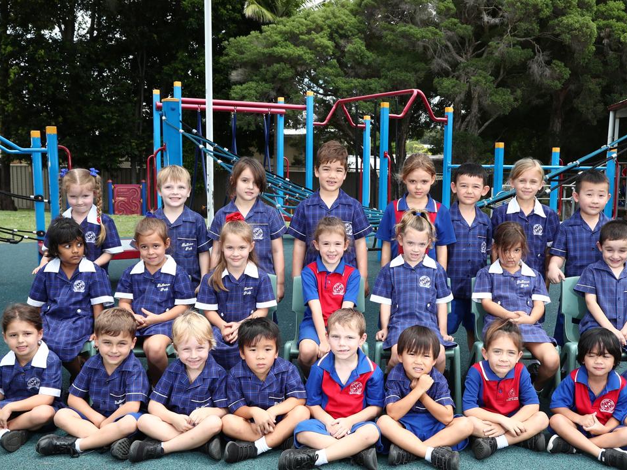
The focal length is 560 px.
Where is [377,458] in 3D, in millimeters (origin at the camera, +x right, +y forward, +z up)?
(294, 2565, -1021)

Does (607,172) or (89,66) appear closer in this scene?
(607,172)

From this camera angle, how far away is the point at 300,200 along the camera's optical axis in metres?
7.13

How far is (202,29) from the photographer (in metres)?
18.3

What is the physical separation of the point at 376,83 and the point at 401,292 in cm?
1307

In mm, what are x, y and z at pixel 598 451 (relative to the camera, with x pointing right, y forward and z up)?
(1261, 2439, -958)

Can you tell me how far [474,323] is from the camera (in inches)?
139

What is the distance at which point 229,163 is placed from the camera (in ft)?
20.9

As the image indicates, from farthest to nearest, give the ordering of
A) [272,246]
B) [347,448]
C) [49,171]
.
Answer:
[49,171]
[272,246]
[347,448]

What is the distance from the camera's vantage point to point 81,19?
18.8 m

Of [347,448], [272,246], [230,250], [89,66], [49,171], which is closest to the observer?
[347,448]

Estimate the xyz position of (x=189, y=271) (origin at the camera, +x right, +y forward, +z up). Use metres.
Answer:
(-0.78, 3.60, -0.23)

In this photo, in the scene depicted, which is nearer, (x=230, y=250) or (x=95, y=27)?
(x=230, y=250)

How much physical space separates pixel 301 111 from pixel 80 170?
1371cm

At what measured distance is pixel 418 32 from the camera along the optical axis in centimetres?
1503

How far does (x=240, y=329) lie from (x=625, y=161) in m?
16.2

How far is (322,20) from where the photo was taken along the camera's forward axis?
52.1 feet

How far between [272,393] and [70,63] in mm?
17538

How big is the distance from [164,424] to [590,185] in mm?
2732

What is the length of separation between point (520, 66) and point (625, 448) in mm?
14871

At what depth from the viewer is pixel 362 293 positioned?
124 inches

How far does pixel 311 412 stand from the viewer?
2.65 m

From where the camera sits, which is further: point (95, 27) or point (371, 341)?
point (95, 27)
